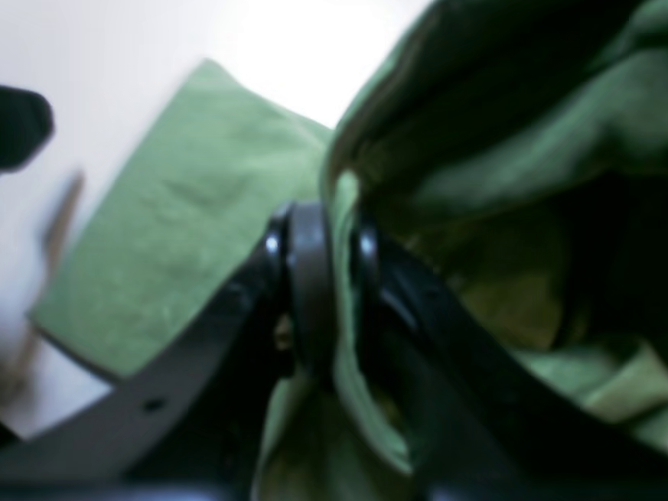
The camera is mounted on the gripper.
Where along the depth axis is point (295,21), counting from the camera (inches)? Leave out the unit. 9.5
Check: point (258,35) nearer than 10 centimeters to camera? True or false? False
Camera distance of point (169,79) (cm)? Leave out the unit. 23.6
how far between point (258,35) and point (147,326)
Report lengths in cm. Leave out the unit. 17.1
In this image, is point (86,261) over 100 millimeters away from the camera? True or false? True
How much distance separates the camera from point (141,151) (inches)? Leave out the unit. 9.0
